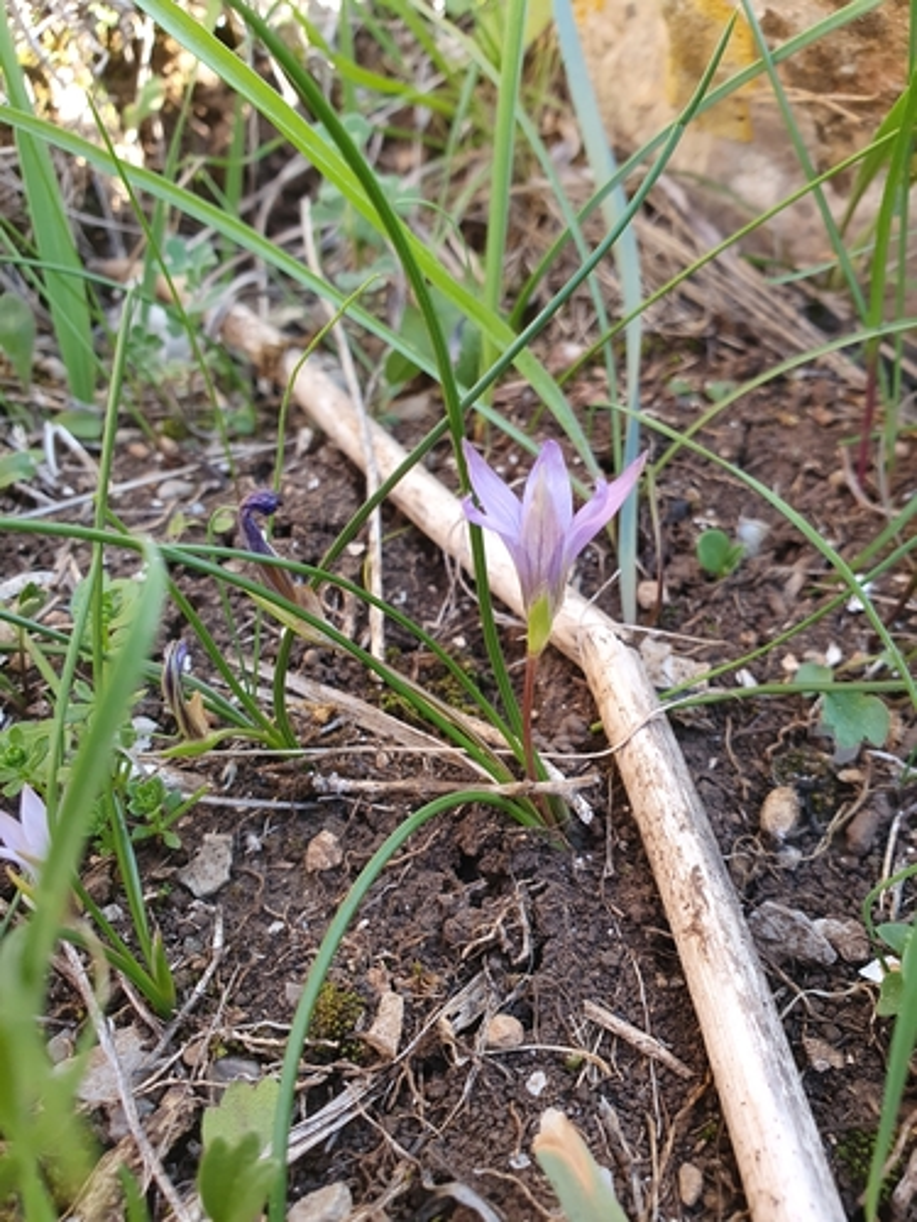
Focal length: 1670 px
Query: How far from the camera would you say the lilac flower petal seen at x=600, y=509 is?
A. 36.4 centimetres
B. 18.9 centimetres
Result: B
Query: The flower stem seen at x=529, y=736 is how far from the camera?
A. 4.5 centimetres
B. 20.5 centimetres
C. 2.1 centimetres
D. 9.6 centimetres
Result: B
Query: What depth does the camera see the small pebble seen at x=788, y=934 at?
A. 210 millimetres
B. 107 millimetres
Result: A
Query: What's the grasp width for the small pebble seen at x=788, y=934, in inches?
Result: 0.3 inches.
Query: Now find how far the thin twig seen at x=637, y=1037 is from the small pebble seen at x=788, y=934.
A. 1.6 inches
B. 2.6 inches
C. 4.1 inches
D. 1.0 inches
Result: D
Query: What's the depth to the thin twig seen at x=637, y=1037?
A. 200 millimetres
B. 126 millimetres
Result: A
